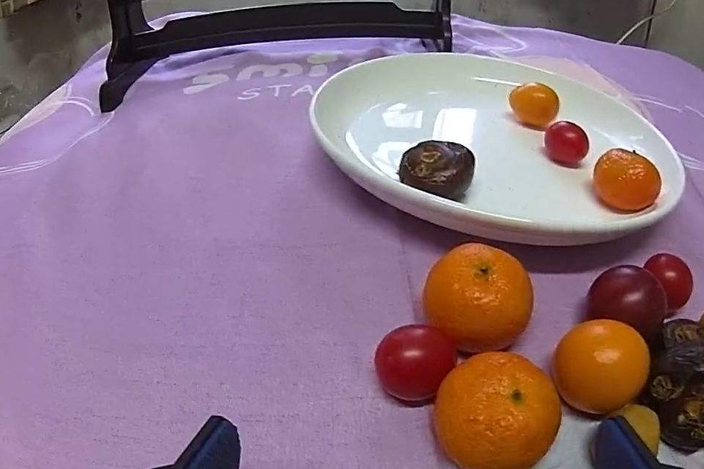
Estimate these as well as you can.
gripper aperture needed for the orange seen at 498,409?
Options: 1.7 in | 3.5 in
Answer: 1.7 in
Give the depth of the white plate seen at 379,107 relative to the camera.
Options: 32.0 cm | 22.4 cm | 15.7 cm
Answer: 32.0 cm
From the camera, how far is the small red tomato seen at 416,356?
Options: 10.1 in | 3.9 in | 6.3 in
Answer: 6.3 in
